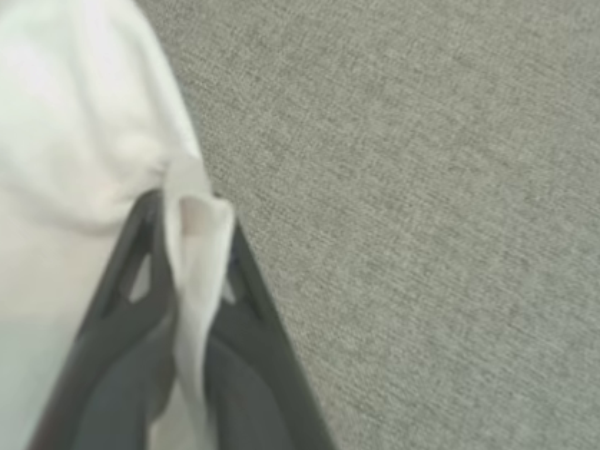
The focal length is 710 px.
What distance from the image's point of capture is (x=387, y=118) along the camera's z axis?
0.642 ft

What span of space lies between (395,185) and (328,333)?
1.69 inches

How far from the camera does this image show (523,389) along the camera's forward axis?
19.1cm

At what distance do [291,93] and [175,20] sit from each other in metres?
0.04

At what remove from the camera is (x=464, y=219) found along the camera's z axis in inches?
7.71

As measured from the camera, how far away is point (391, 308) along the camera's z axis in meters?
0.18

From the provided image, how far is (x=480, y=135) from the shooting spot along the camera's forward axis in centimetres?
20.5

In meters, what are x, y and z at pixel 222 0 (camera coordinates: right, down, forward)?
(-0.021, -0.061, 0.188)

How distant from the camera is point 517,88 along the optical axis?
213 millimetres

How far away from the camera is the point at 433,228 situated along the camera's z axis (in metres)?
0.19

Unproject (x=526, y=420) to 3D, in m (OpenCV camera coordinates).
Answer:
(0.053, 0.046, 0.189)

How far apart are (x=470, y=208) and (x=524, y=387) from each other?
0.148 ft

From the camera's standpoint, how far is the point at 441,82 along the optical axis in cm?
20.5

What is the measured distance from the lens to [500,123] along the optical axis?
208mm

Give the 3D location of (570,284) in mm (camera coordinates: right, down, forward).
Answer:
(68, 15, 202)
